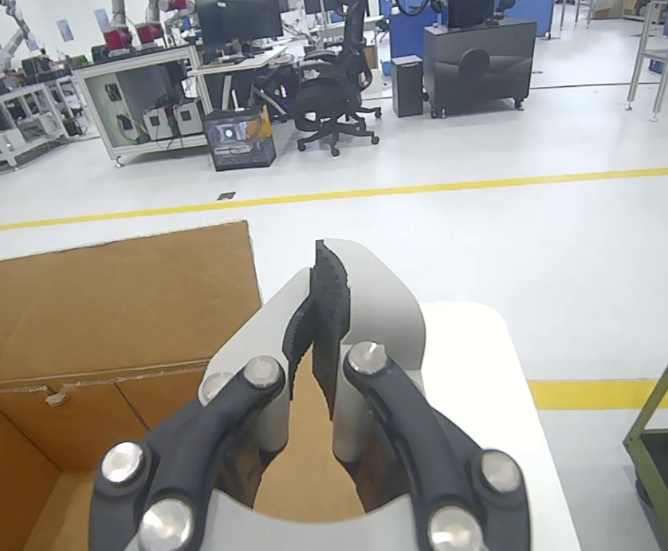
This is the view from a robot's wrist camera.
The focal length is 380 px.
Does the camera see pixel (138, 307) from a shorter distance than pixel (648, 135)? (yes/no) yes
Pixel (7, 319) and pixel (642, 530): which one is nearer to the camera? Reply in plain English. Pixel (7, 319) sits closer.
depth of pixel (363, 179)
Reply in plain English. Depth: 2.50 m.
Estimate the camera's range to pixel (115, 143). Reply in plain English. The depth is 3.41 m.
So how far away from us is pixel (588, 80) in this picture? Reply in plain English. That's 3.63 m.
